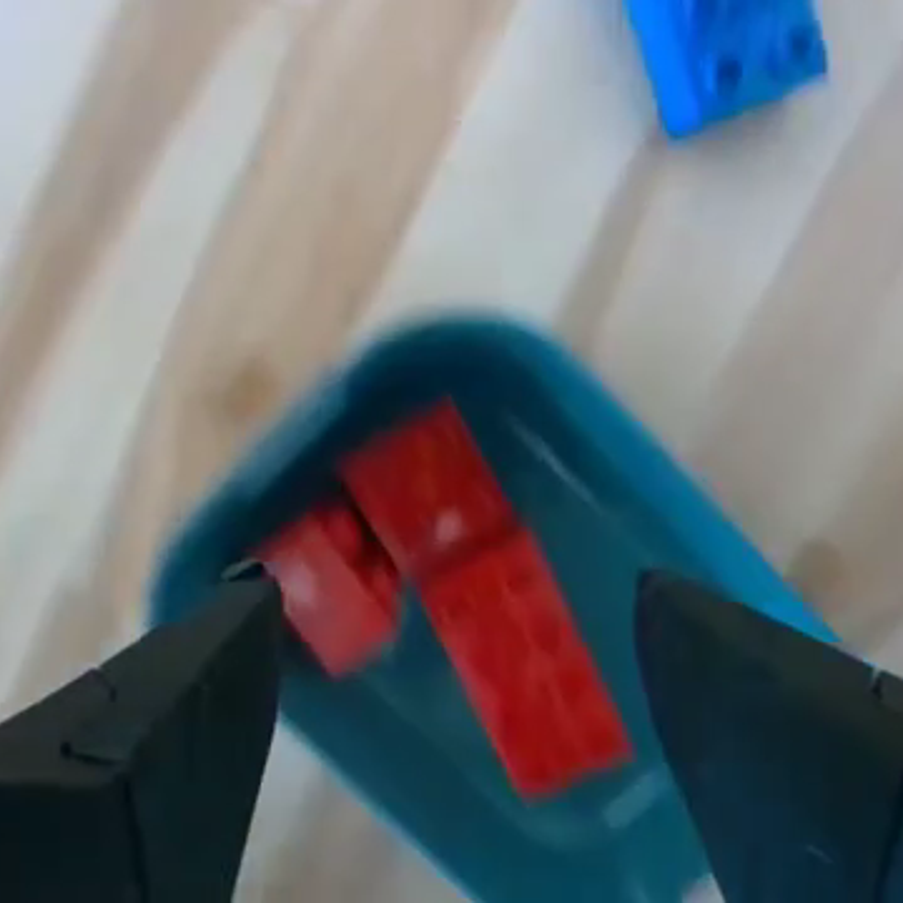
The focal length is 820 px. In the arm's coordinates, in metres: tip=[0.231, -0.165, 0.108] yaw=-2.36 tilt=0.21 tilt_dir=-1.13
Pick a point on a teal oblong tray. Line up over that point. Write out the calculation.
Teal oblong tray: pixel (635, 816)
Spot straight below the gripper: (413, 498)
Offset right in the image ≈ 0.058 m
Offset up in the image ≈ -0.086 m
Image right, in the arm's axes = (cos(yaw), sin(yaw)) = (cos(-2.36), sin(-2.36)) = (-0.710, -0.704)
Image up, in the arm's axes = (-sin(yaw), cos(yaw)) = (0.704, -0.710)
Move = offset right × image right + offset up × image up = 0.058 × (-0.710, -0.704) + (-0.086) × (0.704, -0.710) = (-0.102, 0.020) m
Goal = tip + move = (0.231, -0.165) + (-0.102, 0.020) = (0.129, -0.145) m
Length of the move = √((-0.102)² + 0.020²) = 0.104 m
Lined up before moving (within 0.02 m)? 0.104 ≥ 0.02, so no
